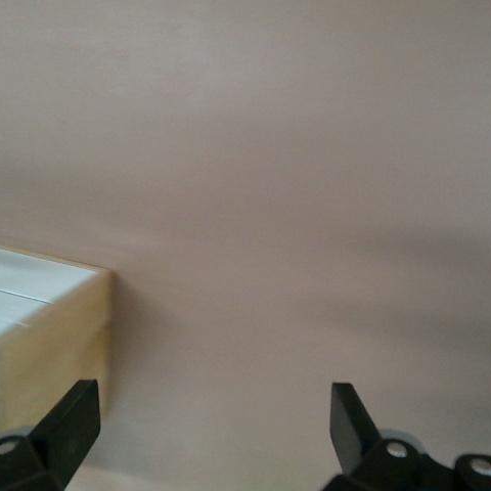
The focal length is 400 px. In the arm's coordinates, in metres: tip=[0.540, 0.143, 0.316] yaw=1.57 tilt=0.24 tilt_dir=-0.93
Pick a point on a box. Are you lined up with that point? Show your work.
Box: at (7, 338)
Spot straight below the gripper: (284, 230)
Error right in the image: about -0.230 m
Error up in the image: about -0.065 m
Image right, in the arm's axes = (cos(yaw), sin(yaw)) = (cos(1.57), sin(1.57)) = (0.001, 1.000)
Image up, in the arm's axes = (-sin(yaw), cos(yaw)) = (-1.000, 0.001)
Move = error right * image right + error up * image up = -0.230 * (0.001, 1.000) + (-0.065) * (-1.000, 0.001) = (0.065, -0.230) m
Goal = tip + move = (0.540, 0.143) + (0.065, -0.230) = (0.605, -0.087) m
Length of the move = sqrt(0.065^2 + (-0.230)^2) = 0.239 m
Lined up (within 0.02 m)? 0.239 >= 0.02, so no
